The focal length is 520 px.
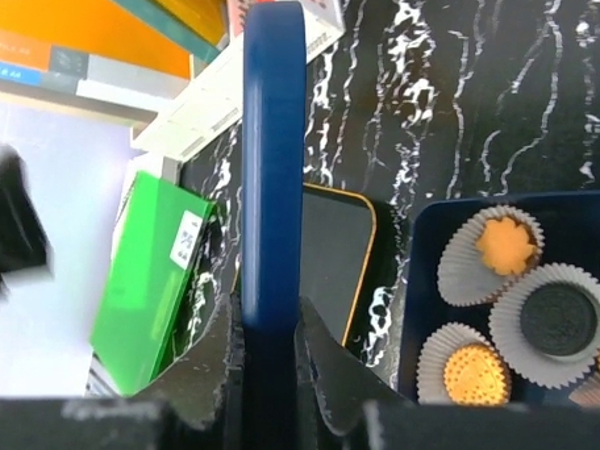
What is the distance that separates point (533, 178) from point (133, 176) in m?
0.661

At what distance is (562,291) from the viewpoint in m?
0.339

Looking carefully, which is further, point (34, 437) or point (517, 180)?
point (517, 180)

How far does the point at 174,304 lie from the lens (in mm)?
685

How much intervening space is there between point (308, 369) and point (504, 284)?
31.4 centimetres

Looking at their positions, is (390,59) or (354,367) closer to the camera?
(354,367)

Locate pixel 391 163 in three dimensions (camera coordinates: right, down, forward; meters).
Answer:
(0.084, -0.056, 0.479)

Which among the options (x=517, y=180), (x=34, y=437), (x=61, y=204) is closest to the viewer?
(x=34, y=437)

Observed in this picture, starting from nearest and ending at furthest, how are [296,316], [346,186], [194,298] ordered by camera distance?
1. [296,316]
2. [346,186]
3. [194,298]

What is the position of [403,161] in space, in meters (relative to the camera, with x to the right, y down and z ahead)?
(0.093, -0.057, 0.471)

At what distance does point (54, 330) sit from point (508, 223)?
2.537ft

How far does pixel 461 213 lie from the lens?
380 millimetres

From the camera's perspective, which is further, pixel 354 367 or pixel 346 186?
pixel 346 186

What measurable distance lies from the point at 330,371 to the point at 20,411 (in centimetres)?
6.1

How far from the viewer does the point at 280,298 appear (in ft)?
0.357

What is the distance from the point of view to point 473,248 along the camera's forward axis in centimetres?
38.5

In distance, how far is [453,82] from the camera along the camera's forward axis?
44.6 cm

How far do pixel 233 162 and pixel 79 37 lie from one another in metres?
0.233

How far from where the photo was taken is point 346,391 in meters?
0.078

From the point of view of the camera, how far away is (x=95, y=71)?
1.940 feet

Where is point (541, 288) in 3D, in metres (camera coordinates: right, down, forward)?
(0.161, 0.043, 0.349)

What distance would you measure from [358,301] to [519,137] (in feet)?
0.640

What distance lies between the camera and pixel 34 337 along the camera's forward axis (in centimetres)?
83.9
